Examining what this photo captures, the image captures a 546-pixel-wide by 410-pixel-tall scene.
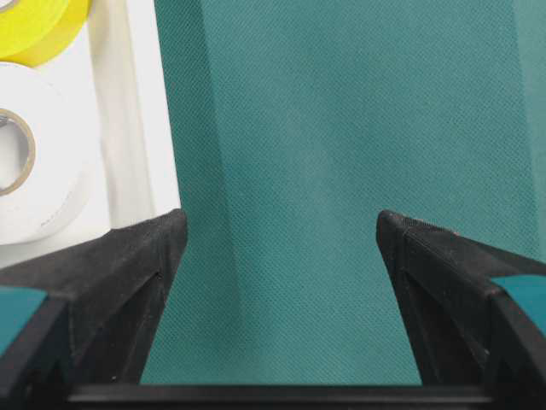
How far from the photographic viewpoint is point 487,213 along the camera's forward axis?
218 mm

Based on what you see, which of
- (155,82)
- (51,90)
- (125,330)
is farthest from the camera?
(51,90)

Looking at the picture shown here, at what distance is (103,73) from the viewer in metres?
0.236

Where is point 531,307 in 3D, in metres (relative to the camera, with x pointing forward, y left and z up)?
(0.089, -0.044, -0.017)

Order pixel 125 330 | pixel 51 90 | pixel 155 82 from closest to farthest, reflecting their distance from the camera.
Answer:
pixel 125 330 < pixel 155 82 < pixel 51 90

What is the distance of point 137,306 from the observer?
139 mm

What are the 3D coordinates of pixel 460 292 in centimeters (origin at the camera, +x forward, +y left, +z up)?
(10.2, -3.7, -1.7)

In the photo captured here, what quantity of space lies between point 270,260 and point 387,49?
10.0cm

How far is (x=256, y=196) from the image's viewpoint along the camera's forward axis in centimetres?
22.7

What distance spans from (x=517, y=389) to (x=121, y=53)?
204mm

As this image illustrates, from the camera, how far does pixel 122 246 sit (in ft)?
0.412

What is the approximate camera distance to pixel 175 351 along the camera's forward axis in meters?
0.227

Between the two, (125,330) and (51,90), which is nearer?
(125,330)

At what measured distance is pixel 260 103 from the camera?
0.229 metres

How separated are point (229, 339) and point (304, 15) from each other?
5.48 inches

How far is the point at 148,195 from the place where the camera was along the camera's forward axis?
0.635 ft

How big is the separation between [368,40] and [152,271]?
0.463 feet

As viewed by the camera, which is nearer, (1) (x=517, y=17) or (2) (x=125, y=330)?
(2) (x=125, y=330)

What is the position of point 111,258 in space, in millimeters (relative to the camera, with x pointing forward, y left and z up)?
(117, 33, -12)

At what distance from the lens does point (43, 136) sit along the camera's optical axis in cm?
21.7

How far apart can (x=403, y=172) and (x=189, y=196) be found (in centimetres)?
8.9

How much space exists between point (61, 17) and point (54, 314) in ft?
0.549
